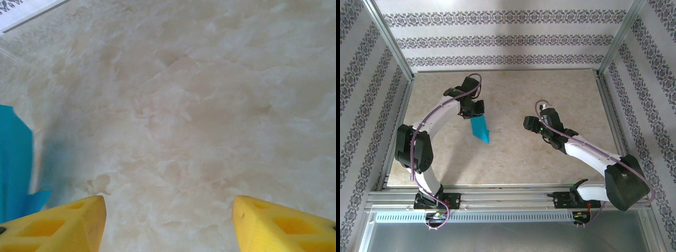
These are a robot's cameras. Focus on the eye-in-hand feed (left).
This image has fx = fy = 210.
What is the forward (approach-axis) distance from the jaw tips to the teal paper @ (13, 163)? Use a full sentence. The teal paper @ (13, 163) lies ahead of the gripper tips, along the gripper axis, by 13.1 cm.
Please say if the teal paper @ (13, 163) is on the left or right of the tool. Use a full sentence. To center on the teal paper @ (13, 163), the arm must translate left.
